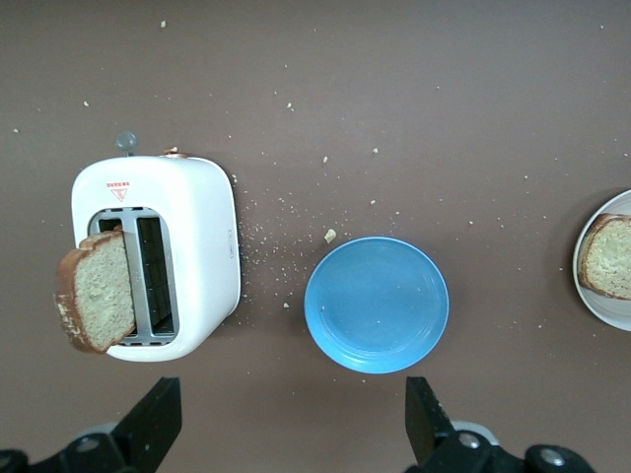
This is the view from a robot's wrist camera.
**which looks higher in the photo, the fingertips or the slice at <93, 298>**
the slice at <93, 298>

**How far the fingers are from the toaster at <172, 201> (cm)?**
27.5

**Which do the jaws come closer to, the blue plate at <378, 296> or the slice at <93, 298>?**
slice

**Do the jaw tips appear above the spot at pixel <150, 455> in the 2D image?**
yes

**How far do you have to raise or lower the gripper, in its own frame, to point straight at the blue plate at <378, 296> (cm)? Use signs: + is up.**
-4.9

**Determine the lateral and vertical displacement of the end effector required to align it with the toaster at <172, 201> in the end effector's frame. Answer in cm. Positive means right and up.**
[-13.7, 8.2]

